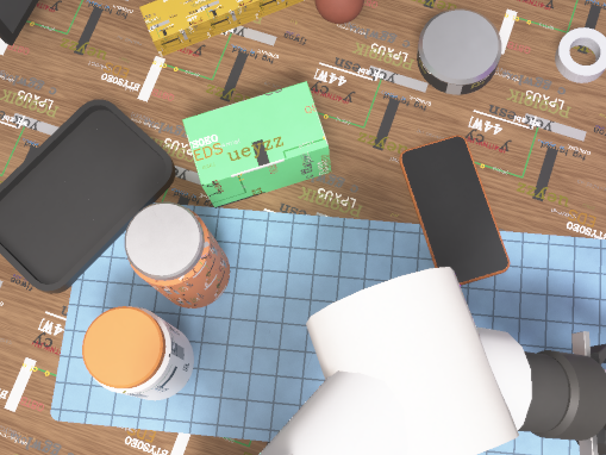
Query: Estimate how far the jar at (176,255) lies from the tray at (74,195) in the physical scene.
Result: The distance is about 22.5 cm.
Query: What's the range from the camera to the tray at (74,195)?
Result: Looks like 91.4 cm.
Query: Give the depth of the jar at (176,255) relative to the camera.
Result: About 73.8 cm.
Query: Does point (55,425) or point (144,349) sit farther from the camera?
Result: Point (55,425) is deeper.
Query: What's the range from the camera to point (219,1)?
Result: That's 91.9 cm.
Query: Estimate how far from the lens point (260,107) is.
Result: 83.8 cm or so.
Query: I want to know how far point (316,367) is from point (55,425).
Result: Just about 25.7 cm.
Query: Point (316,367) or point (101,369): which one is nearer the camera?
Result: Point (101,369), by the look of it.
